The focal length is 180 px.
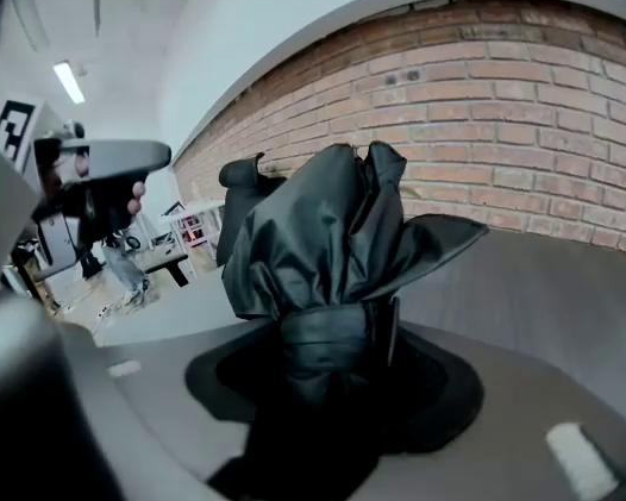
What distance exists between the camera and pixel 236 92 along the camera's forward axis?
0.729 meters

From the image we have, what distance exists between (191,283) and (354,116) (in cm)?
68.2

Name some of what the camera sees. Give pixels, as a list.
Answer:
- umbrella (331, 238)

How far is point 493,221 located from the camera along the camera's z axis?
0.351 m

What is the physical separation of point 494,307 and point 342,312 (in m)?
0.268

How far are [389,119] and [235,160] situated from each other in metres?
1.089

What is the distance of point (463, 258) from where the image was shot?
0.292m

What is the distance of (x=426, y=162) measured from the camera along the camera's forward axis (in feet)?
1.366

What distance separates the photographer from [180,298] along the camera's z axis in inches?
13.23

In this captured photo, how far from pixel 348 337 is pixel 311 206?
0.070 metres

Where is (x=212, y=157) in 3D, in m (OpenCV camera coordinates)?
(-0.936, -0.814, 1.407)

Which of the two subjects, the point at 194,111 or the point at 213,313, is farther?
the point at 194,111

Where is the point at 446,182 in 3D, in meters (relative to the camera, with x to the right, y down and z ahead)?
(0.380, -0.188, 0.402)

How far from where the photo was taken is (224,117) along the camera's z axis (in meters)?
1.025

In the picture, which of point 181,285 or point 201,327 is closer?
point 201,327

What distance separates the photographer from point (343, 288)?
3.44 inches

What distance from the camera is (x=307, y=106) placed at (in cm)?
58.8

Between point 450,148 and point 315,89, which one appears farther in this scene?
point 315,89
